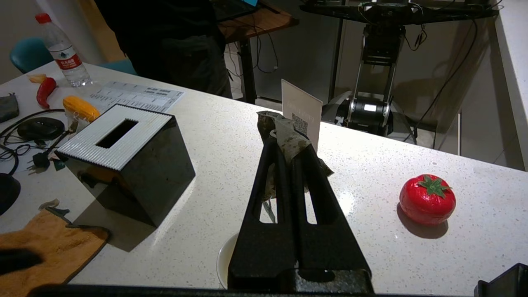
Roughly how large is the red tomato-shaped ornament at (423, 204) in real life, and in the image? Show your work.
Real size ≈ 7.8 cm
Opposite edges: (413, 220), (441, 179)
Apparent size = √((441 - 413)² + (220 - 179)²) = 50 px
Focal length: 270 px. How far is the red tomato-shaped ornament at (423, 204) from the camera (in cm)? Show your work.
Depth = focal length × real size / apparent size = 270 × 7.8 / 50 = 42.1 cm
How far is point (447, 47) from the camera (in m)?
1.390
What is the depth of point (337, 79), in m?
1.832
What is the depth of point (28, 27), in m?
1.792
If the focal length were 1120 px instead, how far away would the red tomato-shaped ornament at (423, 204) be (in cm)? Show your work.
Depth = focal length × real size / apparent size = 1120 × 7.8 / 50 = 174.7 cm
